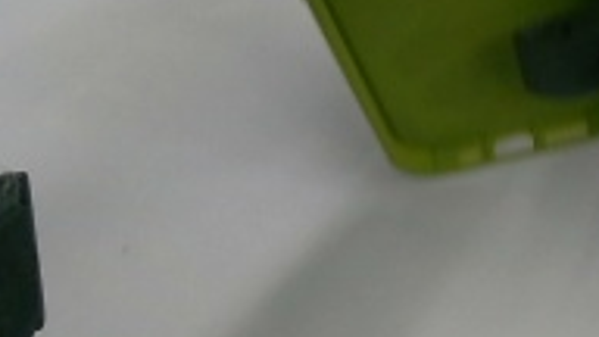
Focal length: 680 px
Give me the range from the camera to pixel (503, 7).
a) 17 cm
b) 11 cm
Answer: a) 17 cm
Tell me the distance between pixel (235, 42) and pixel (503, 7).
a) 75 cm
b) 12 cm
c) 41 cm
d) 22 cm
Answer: b) 12 cm
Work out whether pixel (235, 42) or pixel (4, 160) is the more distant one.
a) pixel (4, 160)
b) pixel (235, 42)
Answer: b) pixel (235, 42)
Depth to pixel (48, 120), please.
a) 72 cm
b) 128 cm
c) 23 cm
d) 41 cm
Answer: c) 23 cm
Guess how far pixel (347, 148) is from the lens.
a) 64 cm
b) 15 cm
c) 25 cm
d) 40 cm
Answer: c) 25 cm
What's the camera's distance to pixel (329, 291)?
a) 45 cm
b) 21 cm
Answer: b) 21 cm
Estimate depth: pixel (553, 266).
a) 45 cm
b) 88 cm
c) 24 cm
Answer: c) 24 cm
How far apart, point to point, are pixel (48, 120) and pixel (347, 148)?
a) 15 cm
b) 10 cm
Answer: b) 10 cm
